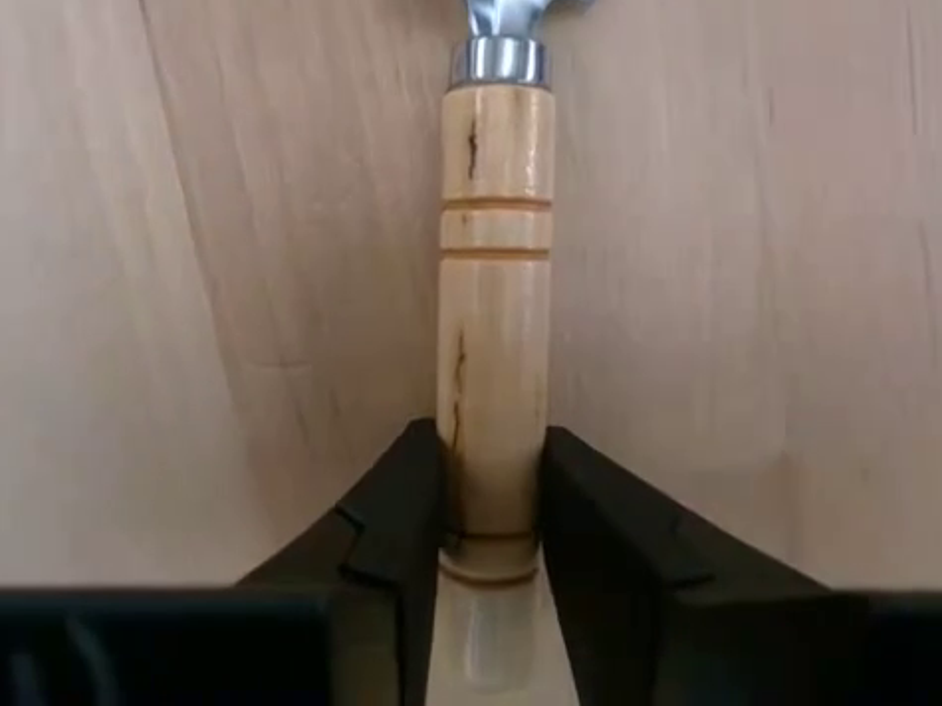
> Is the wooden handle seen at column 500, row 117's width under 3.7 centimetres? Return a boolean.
true
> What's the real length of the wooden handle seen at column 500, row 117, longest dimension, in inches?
about 2.8 inches
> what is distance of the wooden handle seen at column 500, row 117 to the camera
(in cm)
about 8.9 centimetres
